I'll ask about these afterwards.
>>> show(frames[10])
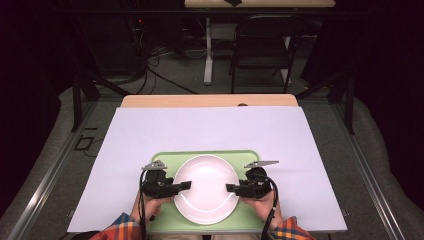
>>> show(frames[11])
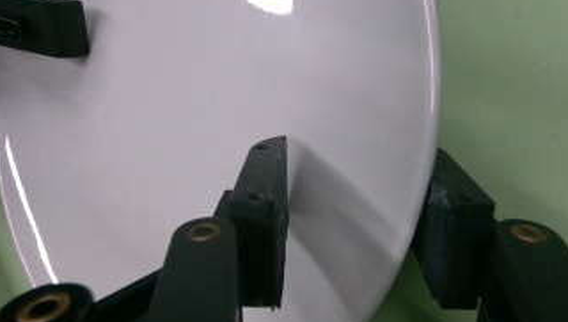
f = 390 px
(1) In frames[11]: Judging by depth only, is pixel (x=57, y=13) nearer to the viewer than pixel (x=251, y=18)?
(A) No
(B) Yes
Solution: (A) No
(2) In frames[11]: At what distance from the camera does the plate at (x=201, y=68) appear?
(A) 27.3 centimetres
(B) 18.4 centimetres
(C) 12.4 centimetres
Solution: (C) 12.4 centimetres
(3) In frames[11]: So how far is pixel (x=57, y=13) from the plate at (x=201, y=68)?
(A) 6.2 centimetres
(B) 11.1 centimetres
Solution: (A) 6.2 centimetres
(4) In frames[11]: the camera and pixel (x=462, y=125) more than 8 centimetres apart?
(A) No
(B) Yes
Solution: (B) Yes
